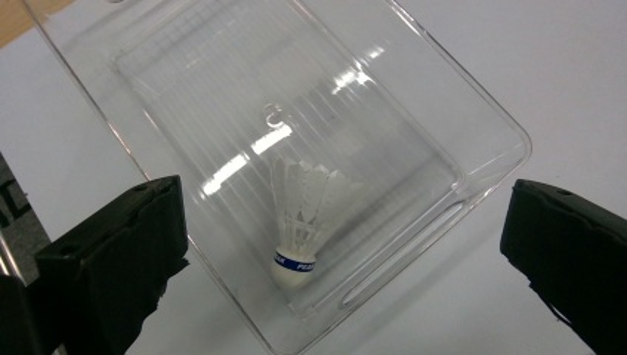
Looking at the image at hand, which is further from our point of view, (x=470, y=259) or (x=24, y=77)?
(x=24, y=77)

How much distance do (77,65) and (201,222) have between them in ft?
0.547

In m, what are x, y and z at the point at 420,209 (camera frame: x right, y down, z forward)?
(0.074, 0.022, 0.221)

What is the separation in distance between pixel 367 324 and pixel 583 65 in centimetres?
24.3

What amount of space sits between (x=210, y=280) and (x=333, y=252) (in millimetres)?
87

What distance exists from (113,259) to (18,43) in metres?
0.314

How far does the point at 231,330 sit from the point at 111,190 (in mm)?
136

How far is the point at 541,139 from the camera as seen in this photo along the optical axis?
22.6 cm

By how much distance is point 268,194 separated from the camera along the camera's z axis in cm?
22.9

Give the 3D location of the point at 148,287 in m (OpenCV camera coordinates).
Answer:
(-0.037, 0.024, 0.071)

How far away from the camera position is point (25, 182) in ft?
0.797

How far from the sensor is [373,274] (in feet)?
0.707

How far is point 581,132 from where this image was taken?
22.6 cm

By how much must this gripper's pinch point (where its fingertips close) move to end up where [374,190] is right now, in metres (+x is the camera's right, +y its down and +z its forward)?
(0.033, 0.001, 0.112)

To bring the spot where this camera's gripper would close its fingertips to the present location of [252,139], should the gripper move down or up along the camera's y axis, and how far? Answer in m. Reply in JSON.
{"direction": "up", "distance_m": 0.035}

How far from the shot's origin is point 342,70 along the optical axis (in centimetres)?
24.2

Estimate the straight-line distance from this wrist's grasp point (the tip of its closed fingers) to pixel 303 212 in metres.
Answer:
0.108

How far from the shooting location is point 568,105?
9.04 inches

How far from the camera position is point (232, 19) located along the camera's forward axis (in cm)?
25.4

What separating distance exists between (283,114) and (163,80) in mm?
99

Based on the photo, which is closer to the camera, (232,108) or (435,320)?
(435,320)

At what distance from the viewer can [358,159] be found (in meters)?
0.230

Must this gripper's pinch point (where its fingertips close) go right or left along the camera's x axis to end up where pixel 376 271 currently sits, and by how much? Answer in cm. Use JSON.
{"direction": "right", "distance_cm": 3.3}

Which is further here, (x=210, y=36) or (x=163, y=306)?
(x=210, y=36)

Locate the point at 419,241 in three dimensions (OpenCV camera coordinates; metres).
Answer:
(0.072, 0.043, 0.218)
